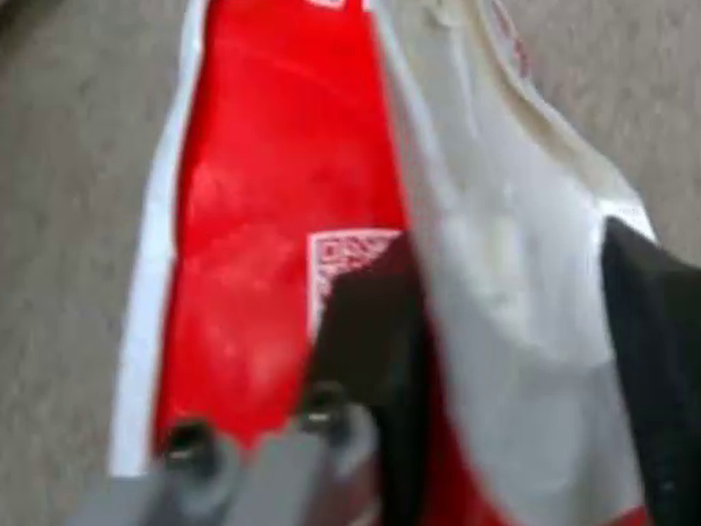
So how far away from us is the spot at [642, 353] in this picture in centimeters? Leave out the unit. 9.7
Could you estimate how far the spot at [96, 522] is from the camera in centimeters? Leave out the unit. 7.5
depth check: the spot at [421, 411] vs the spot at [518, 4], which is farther spot at [518, 4]
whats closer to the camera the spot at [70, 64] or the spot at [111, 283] spot at [111, 283]
